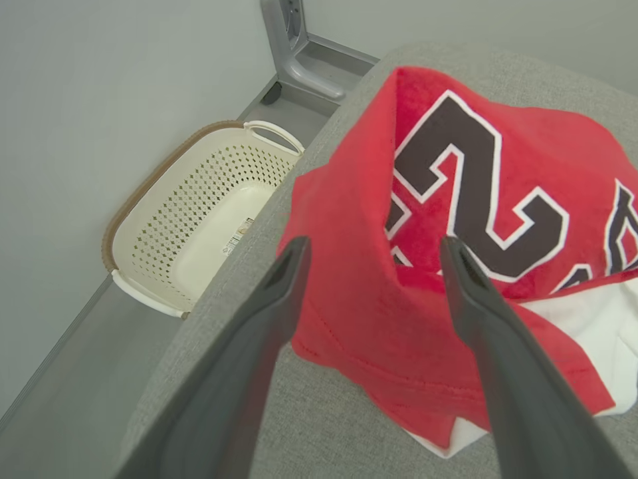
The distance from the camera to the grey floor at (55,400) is 49.7 centimeters.
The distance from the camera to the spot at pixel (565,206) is 11.8 centimeters.
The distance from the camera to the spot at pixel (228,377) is 6.7 centimeters.
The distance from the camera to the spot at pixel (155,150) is 50.8 centimeters.
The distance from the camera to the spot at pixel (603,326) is 17.1 centimeters.
